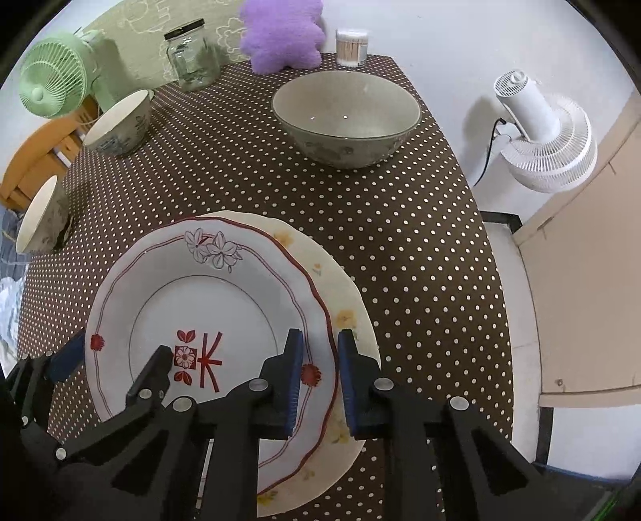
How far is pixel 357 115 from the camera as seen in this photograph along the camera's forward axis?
0.684ft

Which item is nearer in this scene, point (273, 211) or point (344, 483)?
point (344, 483)

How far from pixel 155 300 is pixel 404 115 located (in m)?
0.244

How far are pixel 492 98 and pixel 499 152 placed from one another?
0.184 m

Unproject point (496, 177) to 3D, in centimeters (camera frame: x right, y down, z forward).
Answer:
(68.4, -37.0, 71.1)

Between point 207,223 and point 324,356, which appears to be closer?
point 324,356

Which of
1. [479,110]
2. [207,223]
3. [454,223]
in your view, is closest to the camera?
[207,223]

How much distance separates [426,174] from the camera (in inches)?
8.67

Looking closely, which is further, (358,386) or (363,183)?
(363,183)

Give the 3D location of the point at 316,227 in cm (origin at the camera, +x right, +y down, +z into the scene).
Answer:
(-0.2, -3.8, 19.9)

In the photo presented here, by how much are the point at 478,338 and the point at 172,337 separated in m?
0.227

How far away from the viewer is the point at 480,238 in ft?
0.639

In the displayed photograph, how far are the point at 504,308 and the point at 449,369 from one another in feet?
0.256

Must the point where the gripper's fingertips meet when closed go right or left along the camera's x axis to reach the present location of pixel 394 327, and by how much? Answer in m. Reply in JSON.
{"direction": "right", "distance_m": 0.054}

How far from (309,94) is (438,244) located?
0.603 feet

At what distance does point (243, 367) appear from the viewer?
0.452 feet

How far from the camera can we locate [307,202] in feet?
0.683

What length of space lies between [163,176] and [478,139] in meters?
0.794

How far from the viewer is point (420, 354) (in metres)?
0.162

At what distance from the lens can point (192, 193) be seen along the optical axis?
0.219 meters

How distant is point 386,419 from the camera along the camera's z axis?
6.4 cm

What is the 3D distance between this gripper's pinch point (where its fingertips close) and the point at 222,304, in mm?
67

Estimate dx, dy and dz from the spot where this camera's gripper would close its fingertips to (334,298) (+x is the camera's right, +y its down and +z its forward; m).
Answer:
(0.008, -0.024, 0.002)

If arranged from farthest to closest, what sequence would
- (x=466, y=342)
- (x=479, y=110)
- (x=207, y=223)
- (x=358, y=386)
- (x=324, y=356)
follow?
(x=479, y=110) → (x=466, y=342) → (x=207, y=223) → (x=324, y=356) → (x=358, y=386)

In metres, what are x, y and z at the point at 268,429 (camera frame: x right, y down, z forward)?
(-0.015, 0.046, 0.062)

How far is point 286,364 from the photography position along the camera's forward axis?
9.1 centimetres

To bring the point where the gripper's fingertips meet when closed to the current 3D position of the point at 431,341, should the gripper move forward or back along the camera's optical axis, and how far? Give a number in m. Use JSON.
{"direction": "forward", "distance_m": 0.036}
